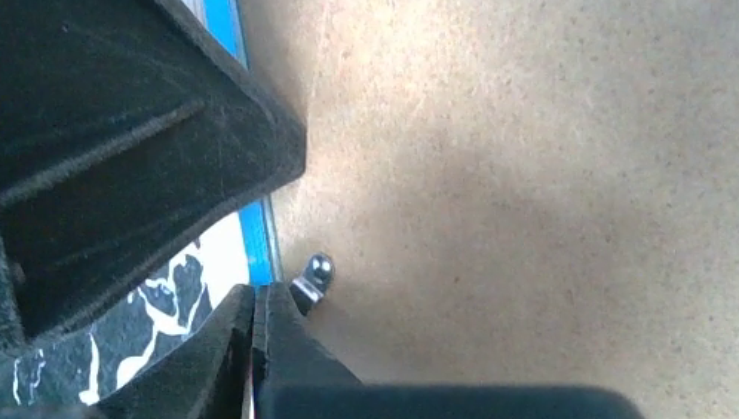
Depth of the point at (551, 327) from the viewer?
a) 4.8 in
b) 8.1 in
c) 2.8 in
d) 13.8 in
a
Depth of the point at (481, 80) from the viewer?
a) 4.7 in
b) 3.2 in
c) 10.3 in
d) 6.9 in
a
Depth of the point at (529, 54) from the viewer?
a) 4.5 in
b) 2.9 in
a
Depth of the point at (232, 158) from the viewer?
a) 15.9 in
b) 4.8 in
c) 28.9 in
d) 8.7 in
b
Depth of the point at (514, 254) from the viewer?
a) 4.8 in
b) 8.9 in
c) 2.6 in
a
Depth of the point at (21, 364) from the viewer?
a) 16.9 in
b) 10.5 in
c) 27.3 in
b
